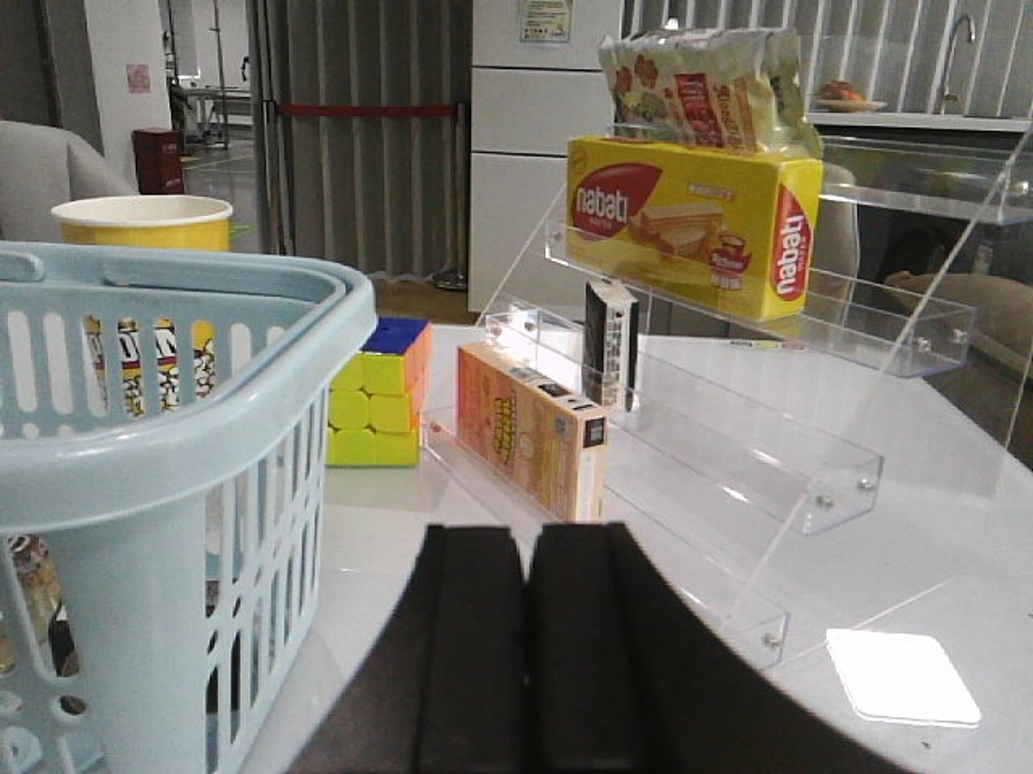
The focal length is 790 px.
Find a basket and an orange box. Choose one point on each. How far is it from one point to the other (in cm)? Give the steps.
Basket: pixel (173, 508), depth ≈ 21.9 cm
Orange box: pixel (707, 226), depth ≈ 48.0 cm
Gap across the image ≈ 24.4 cm
Depth gap = 48.0 − 21.9 = 26.1 cm
Total distance = √(gap across the image² + depth gap²) = √(24.4² + 26.1²) = 35.7 cm
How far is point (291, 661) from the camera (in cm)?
37.3
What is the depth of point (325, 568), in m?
0.470
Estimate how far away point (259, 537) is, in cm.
29.6
